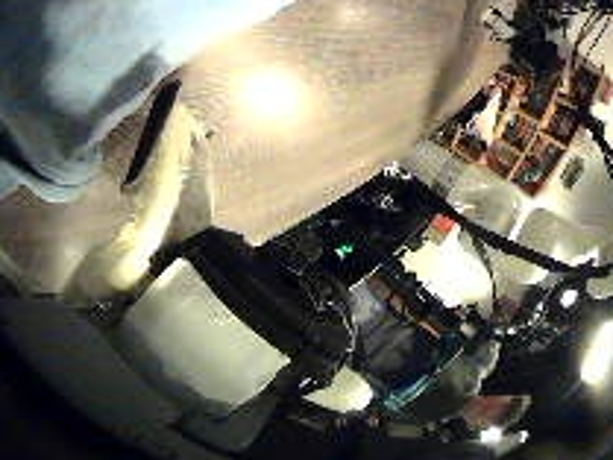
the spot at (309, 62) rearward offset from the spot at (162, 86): 2.8 cm.
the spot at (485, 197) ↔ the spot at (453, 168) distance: 9.5 cm.
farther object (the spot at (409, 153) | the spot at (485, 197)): The spot at (409, 153).
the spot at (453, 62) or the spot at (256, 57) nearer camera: The spot at (256, 57).
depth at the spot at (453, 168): 41.8 cm.
